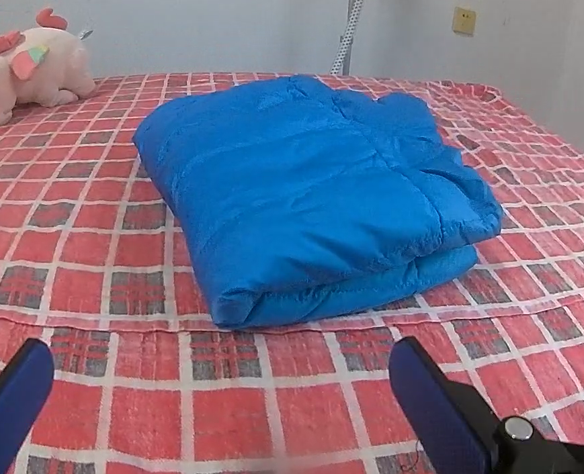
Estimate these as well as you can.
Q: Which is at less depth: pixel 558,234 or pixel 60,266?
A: pixel 60,266
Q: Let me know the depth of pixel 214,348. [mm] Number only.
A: 250
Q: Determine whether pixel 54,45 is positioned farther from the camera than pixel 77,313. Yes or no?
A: yes
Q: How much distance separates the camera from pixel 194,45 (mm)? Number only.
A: 1159
